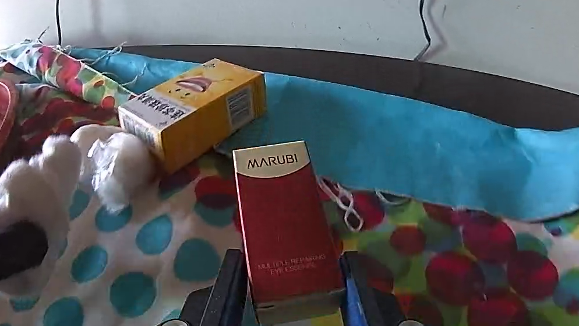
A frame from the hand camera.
Real-world size check: the red box at column 290, row 251 or the yellow box at column 187, row 114, which is smaller?
The red box.
Toward the red box at column 290, row 251: must the yellow box at column 187, row 114 shift left or right in the frame?
Right.
vertically in the picture, does the yellow box at column 187, row 114 go down or up to reach the red box at column 290, row 251?
Down.
Relative to the camera, is the red box at column 290, row 251 closer or farther than the yellow box at column 187, row 114?
Closer.
